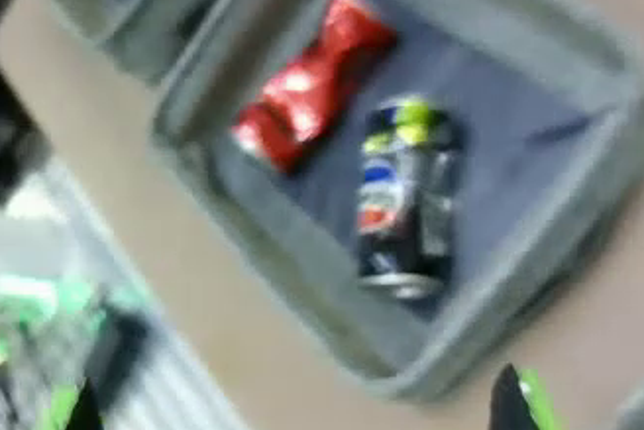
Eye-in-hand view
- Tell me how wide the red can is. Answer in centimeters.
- 4.7 cm
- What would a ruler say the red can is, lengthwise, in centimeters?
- 12.5 cm
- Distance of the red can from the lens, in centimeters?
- 47.7 cm
